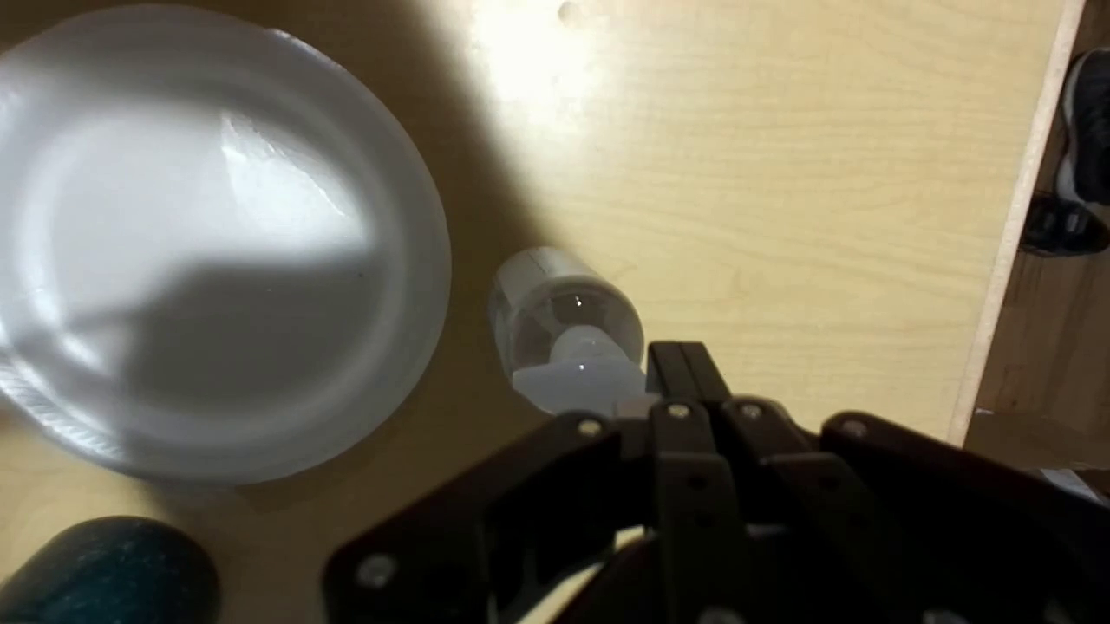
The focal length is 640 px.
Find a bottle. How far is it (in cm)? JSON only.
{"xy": [568, 330], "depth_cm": 23.2}
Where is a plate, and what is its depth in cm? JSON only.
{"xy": [225, 248], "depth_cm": 30.1}
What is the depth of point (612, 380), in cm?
20.5
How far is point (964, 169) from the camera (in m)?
0.378
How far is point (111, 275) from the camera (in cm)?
29.2
